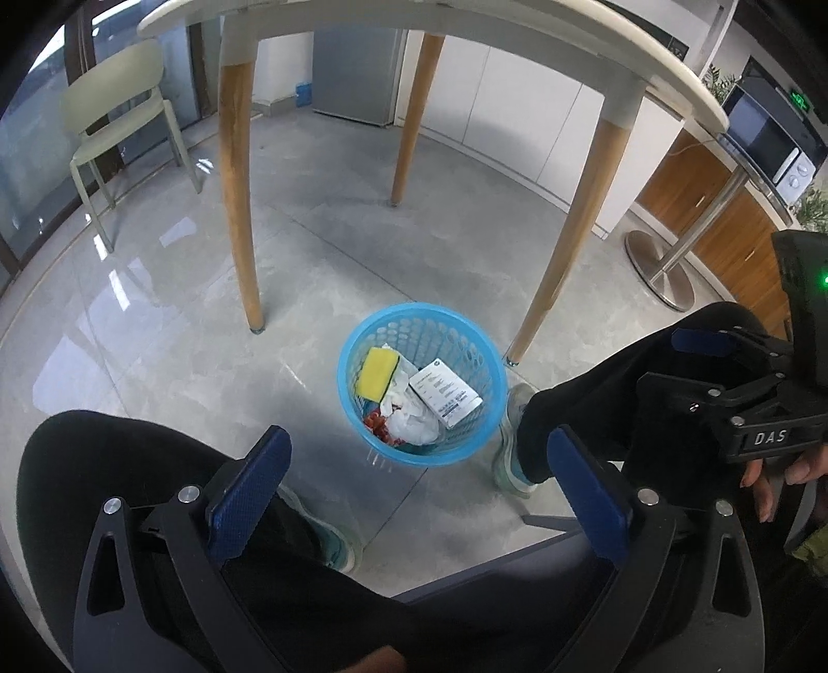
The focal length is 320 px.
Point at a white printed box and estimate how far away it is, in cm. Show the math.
Position in the image: (446, 392)
Edges: (423, 367), (466, 417)
Size in pixels = √((466 − 423)² + (417 − 367)²) = 66 px
Physical size ≈ 10.7 cm
Distance = focal length × physical size / size in pixels = 320 × 10.7 / 66 = 51.9 cm
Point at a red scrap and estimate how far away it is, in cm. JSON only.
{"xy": [377, 422], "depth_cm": 51.0}
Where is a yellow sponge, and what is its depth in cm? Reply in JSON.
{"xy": [379, 375], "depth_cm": 48.3}
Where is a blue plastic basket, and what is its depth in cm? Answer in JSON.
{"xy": [469, 336], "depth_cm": 50.6}
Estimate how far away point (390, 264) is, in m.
0.836
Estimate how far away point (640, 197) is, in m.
1.193
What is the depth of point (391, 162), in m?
1.102
